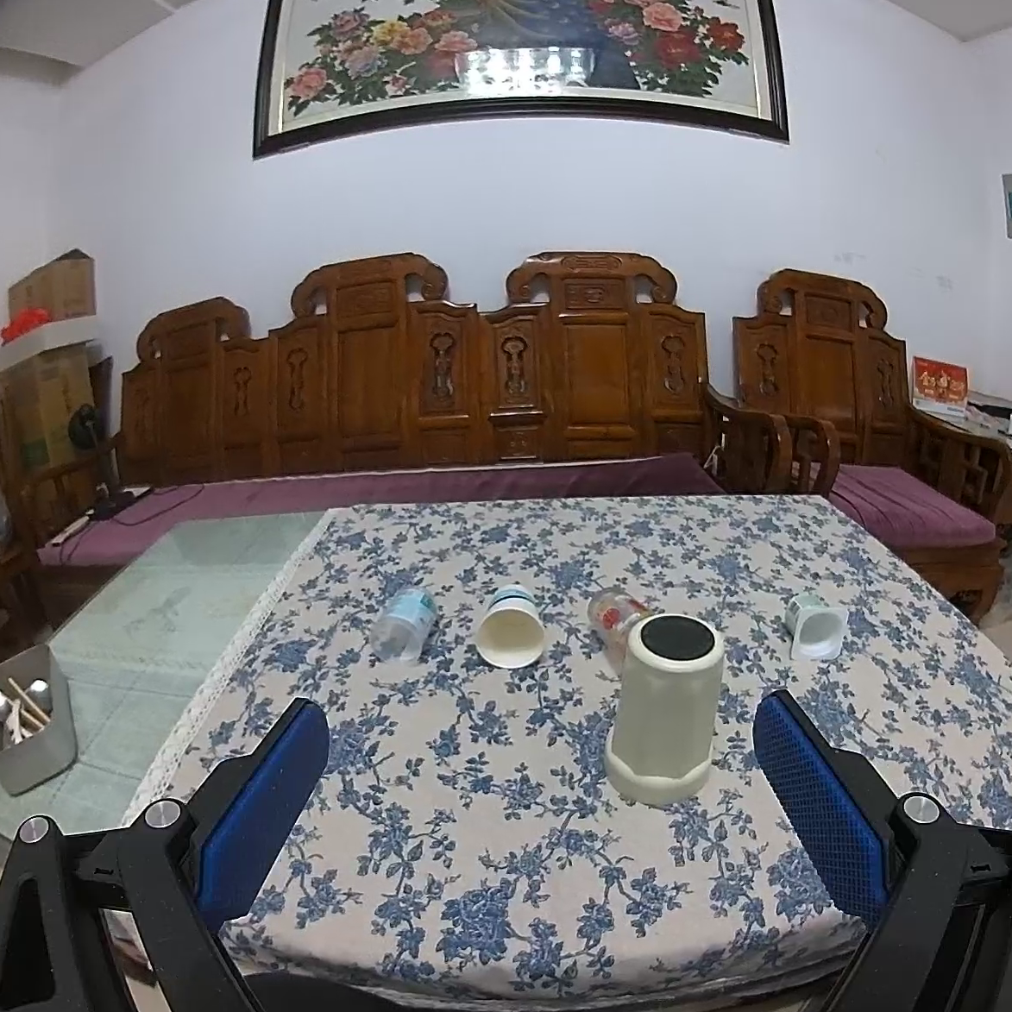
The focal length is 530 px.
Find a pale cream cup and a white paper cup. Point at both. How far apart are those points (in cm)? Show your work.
Pale cream cup: pixel (667, 713), depth: about 34.6 cm
White paper cup: pixel (512, 626), depth: about 53.8 cm
Offset across the image: about 12.2 cm
Depth offset = 53.8 - 34.6 = 19.2 cm
Total distance = sqrt(offset across the image^2 + depth offset^2) = sqrt(12.2^2 + 19.2^2) = 22.7 cm
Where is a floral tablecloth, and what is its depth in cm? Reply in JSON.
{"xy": [544, 827], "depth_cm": 36.6}
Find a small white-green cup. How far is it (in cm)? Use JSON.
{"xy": [814, 626], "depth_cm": 52.5}
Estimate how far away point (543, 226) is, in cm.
142.9
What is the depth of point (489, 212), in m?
1.407
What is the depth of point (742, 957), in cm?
27.0
